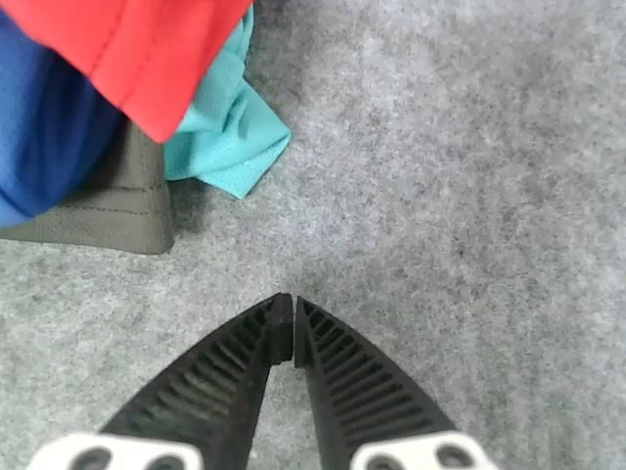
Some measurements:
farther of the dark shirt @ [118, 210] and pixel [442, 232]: Pixel [442, 232].
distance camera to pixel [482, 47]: 15 cm.
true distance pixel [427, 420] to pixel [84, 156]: 10 cm.
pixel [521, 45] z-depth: 15 cm.
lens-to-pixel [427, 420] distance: 8 cm.
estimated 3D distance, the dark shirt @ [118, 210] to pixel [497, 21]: 13 cm.
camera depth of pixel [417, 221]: 14 cm.
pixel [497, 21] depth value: 15 cm.
